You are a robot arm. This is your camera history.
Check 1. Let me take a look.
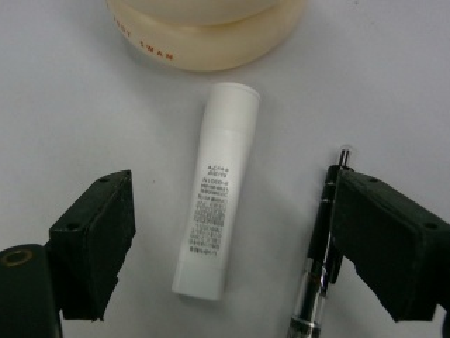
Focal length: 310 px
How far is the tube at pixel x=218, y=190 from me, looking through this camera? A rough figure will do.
12 centimeters.
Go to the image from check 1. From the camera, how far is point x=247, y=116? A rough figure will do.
The depth is 13 centimeters.
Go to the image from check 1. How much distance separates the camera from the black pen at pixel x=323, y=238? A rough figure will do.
Maybe 13 centimeters.
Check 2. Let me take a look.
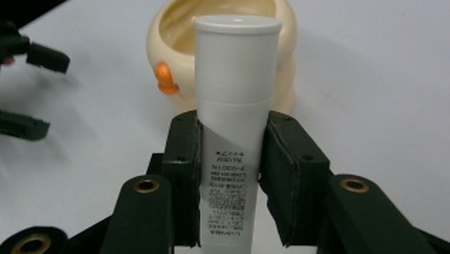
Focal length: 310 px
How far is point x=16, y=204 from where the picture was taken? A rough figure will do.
26 centimeters, roughly.
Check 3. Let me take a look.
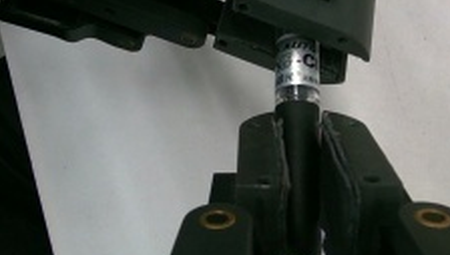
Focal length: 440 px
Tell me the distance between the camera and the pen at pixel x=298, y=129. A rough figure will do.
Depth: 9 centimeters.
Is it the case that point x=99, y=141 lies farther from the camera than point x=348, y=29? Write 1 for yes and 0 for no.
1
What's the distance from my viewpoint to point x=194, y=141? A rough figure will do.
It's 19 centimeters away.
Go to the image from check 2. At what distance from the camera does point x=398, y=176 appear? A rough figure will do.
It's roughly 23 centimeters from the lens.
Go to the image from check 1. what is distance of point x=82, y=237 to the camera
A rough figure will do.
Estimated at 6 centimeters.
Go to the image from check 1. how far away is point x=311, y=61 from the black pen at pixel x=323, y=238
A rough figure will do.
They're about 9 centimeters apart.
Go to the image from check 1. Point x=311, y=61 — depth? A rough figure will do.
16 centimeters.
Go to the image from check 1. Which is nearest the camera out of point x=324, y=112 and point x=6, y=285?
Looks like point x=6, y=285.
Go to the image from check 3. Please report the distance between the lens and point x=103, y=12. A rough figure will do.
It's about 13 centimeters away.
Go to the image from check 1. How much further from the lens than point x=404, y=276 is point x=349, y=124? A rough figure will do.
My estimate is 8 centimeters.
